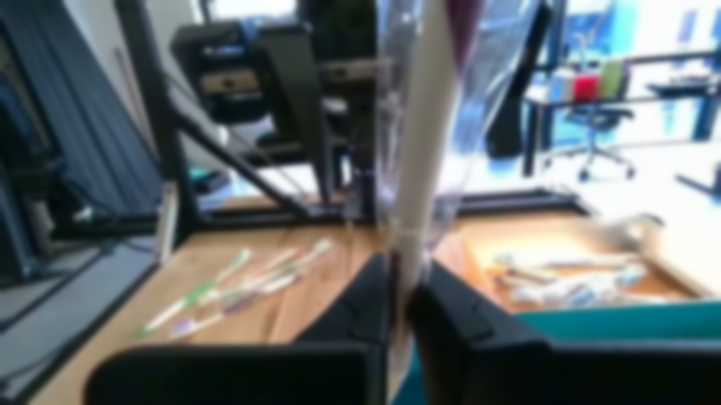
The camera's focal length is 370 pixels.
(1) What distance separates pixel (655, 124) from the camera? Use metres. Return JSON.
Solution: {"estimate_m": 3.477}
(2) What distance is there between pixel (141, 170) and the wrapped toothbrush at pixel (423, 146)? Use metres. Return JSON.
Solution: {"estimate_m": 3.446}
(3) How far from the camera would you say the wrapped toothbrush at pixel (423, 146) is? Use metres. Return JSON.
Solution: {"estimate_m": 0.070}
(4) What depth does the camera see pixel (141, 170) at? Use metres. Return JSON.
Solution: {"estimate_m": 2.957}
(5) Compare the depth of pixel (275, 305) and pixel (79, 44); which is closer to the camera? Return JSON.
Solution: {"estimate": "pixel (275, 305)"}
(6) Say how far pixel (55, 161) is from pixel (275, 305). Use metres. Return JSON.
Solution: {"estimate_m": 0.532}
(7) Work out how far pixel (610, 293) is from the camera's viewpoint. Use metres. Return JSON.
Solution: {"estimate_m": 0.407}
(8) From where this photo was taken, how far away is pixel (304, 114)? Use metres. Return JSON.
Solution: {"estimate_m": 0.162}
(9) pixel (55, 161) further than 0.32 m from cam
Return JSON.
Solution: {"estimate": true}
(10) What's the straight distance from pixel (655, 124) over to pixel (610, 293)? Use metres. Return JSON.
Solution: {"estimate_m": 4.053}
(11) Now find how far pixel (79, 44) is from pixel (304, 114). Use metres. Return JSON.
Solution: {"estimate_m": 3.291}
